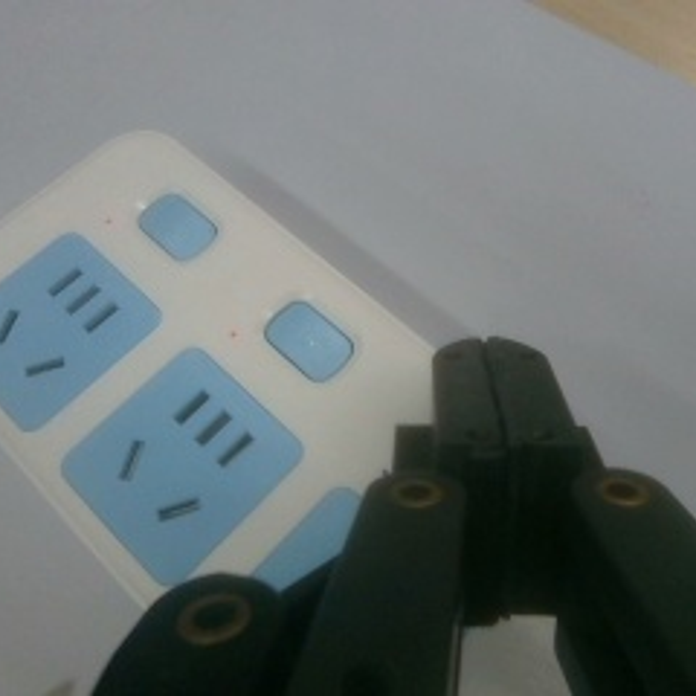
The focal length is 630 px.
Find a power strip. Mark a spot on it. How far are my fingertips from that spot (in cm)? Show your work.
Where the fingertips would meet: at (477, 396), depth ≈ 11.2 cm
Power strip: at (160, 421), depth ≈ 12.0 cm
Forward = object depth - fingertip depth = 12.0 - 11.2 = 0.8 cm
Right of the fingertips ≈ -6.0 cm
Down from the fingertips ≈ 0.6 cm
Straight-line distance = √(forward² + right² + down²) = √(0.8² + (-6.0)² + 0.6²) = 6.1 cm
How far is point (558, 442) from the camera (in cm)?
8.0
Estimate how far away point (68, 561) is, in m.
0.14
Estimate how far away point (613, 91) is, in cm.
19.0
